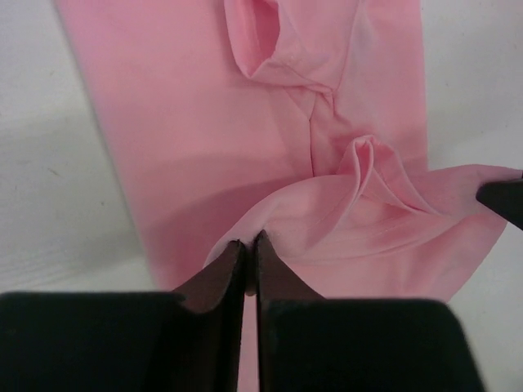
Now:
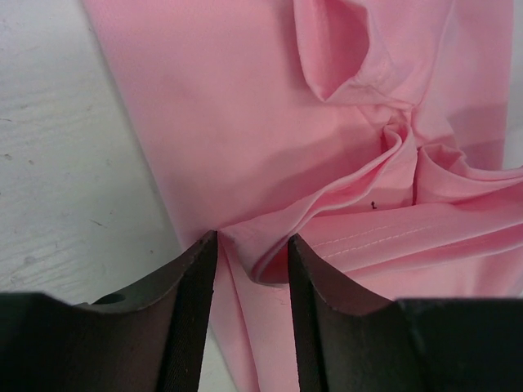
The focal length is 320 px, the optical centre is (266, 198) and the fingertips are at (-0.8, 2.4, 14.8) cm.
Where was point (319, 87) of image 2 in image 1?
[245, 66]
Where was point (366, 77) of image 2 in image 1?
[280, 56]
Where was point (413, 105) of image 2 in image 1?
[332, 90]
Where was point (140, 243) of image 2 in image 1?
[91, 194]
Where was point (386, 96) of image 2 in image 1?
[305, 78]
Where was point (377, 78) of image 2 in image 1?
[290, 58]
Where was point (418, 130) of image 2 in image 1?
[340, 112]
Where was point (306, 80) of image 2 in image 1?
[235, 60]
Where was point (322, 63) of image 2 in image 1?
[249, 48]
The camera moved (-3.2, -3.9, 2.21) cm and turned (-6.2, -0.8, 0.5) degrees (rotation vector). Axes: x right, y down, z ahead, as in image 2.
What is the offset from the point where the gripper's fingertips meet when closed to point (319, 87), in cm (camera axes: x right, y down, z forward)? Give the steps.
In image 1: (245, 66)
Lens distortion: small
With the camera's turn undone = (245, 66) rotated by (6.2, 0.8, -0.5) degrees = (247, 24)
Parallax in x = 247 - 319 = -72 px
Pixels from centre = 247 - 266 = -19 px
Depth = (focal length * move right - pixels from centre * move ahead) / parallax = (320 * (-3.2) - (-19) * 2.21) / (-72) = (-1024 - (-41.99)) / (-72) = -982.01 / (-72) = 13.6 cm
Right of the camera = (x - centre x) * depth / focal length = (319 - 266) * 13.6 / 320 = 2.3 cm
Down from the camera = (y - centre y) * depth / focal length = (87 - 198) * 13.6 / 320 = -4.7 cm
Offset = (right, down, depth) - fingertips = (2.3, -4.7, 13.6) - (-0.8, 2.4, 14.8) = (3.1, -7.1, -1.2) cm
If I closed now, would that point be between the fingertips? no
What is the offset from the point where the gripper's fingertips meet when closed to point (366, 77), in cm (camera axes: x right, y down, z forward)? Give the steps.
In image 1: (280, 56)
Lens distortion: small
With the camera's turn undone = (280, 56) rotated by (6.2, 0.8, -0.5) degrees = (284, 12)
Parallax in x = 284 - 366 = -82 px
Pixels from centre = 284 - 266 = 18 px
Depth = (focal length * move right - pixels from centre * move ahead) / parallax = (320 * (-3.2) - 18 * 2.21) / (-82) = (-1024 - 39.78) / (-82) = -1063.78 / (-82) = 13.0 cm
Right of the camera = (x - centre x) * depth / focal length = (366 - 266) * 13.0 / 320 = 4.1 cm
Down from the camera = (y - centre y) * depth / focal length = (77 - 198) * 13.0 / 320 = -4.9 cm
Offset = (right, down, depth) - fingertips = (4.1, -4.9, 13.0) - (-0.8, 2.4, 14.8) = (4.9, -7.3, -1.8) cm
If I closed now, would that point be between the fingertips? no
